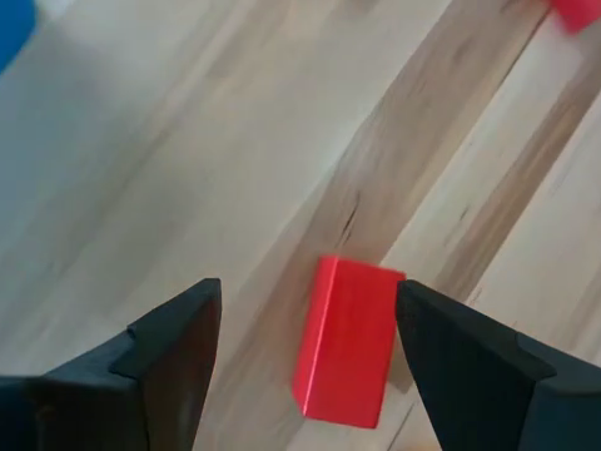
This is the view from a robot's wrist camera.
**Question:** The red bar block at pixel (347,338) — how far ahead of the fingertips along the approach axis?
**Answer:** 0.033 m.

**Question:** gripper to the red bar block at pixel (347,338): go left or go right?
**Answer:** Right.

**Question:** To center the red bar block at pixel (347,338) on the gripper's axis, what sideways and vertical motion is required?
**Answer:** Right 0.015 m, down 0.035 m.

